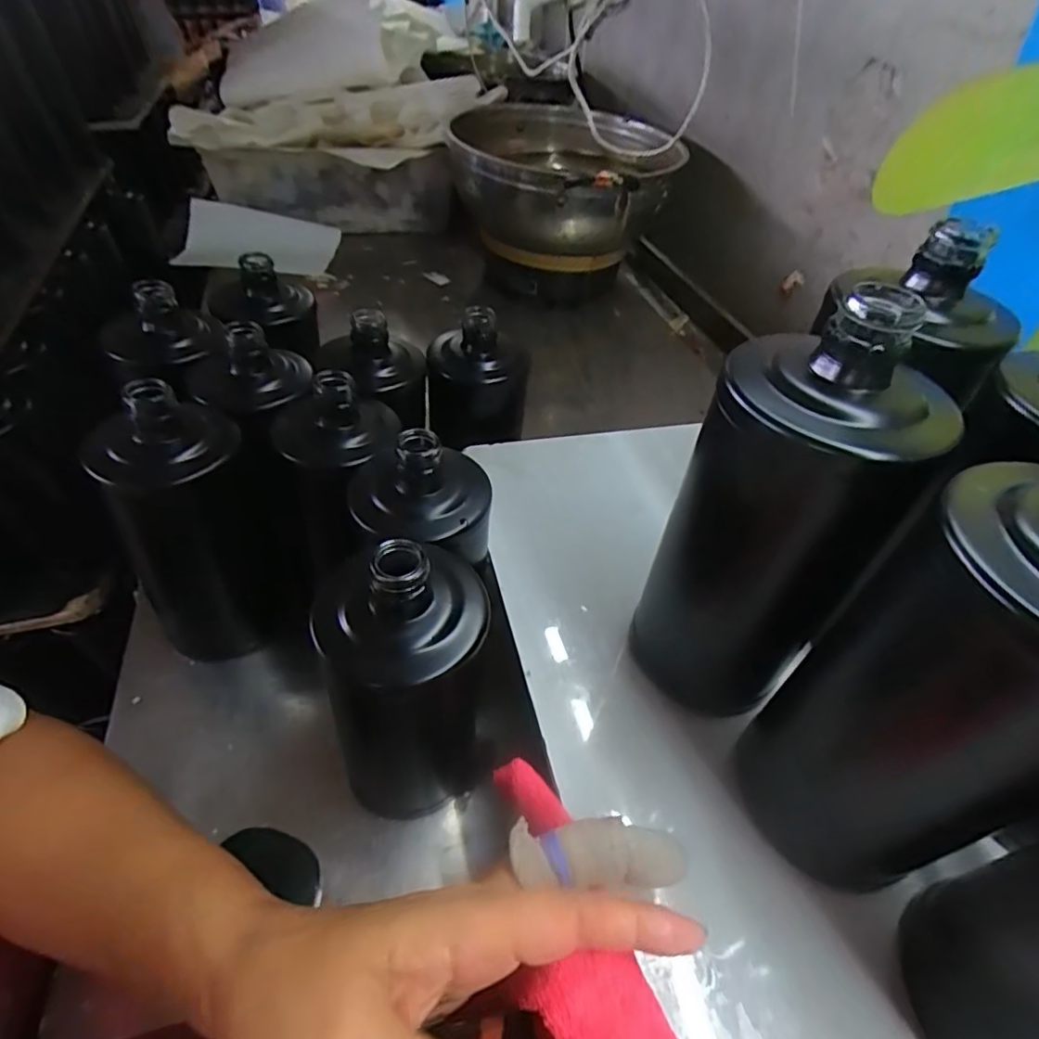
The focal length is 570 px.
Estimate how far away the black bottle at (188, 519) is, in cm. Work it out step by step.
Endpoints: (128, 382), (258, 649)
True size ~ 19.6 cm
Size in the image = sqrt((258 - 128)**2 + (649 - 382)**2) = 297 px
Depth = focal length * true size / size in the image = 570 * 19.6 / 297 = 37.6 cm
